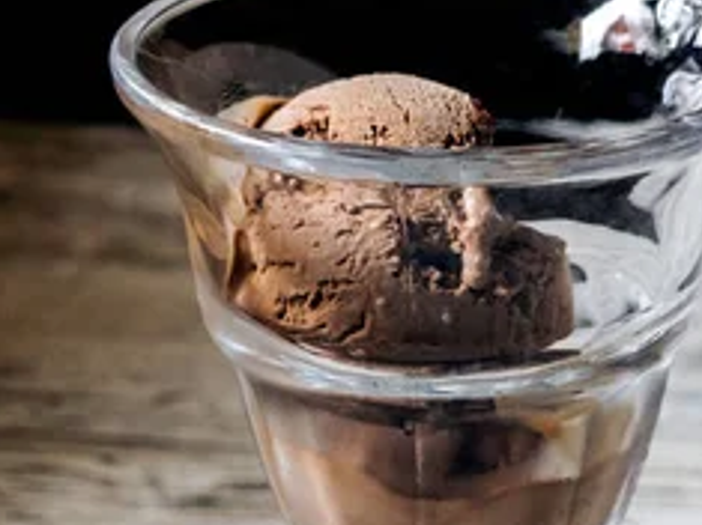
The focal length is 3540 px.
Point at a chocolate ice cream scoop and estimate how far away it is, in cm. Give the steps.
Location: (392, 240)
Edges: (225, 114), (560, 338)
Span in the image = √((560 - 225)² + (338 - 114)²) = 403 px
Physical span ≈ 5.9 cm
Distance = focal length · physical span / span in the image = 3540 · 5.9 / 403 = 51.8 cm
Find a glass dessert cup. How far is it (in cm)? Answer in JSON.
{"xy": [461, 437], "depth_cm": 52.8}
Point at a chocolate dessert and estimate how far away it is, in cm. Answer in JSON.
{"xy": [398, 469], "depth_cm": 53.1}
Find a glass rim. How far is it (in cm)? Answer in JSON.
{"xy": [449, 162], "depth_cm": 49.9}
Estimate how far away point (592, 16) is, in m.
0.58
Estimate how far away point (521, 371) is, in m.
0.52
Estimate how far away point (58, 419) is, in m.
0.72
